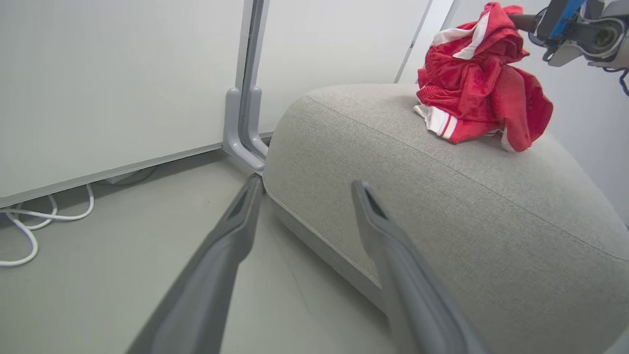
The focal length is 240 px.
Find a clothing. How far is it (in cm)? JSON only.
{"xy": [471, 83], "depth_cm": 33.2}
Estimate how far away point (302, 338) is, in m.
0.409
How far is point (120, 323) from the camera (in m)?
0.354
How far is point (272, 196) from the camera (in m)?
0.504
